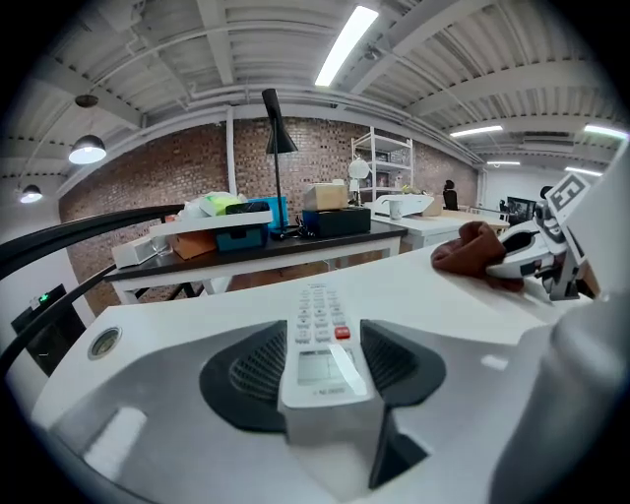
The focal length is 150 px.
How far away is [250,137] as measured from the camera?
1.941 metres

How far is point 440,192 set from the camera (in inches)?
141.32

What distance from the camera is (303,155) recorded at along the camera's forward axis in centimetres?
227.2

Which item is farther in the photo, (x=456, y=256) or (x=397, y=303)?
(x=456, y=256)

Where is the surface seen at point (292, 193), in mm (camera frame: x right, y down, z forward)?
(-429, -936, 2413)

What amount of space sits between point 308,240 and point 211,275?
311mm

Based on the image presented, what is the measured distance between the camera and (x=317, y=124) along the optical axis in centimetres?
216.4

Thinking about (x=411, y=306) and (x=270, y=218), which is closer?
(x=411, y=306)

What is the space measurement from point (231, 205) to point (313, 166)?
235.2 cm

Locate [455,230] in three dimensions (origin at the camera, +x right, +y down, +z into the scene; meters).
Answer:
(0.647, -0.085, 0.557)

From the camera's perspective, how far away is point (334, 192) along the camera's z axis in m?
0.481

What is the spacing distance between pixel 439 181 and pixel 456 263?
5100 mm

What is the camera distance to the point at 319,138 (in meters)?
2.250

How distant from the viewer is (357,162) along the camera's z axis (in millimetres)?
851

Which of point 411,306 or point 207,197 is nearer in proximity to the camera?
point 411,306

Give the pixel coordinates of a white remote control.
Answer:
[320,349]

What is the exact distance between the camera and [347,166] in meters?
2.554

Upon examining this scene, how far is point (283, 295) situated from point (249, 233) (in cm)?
28.4
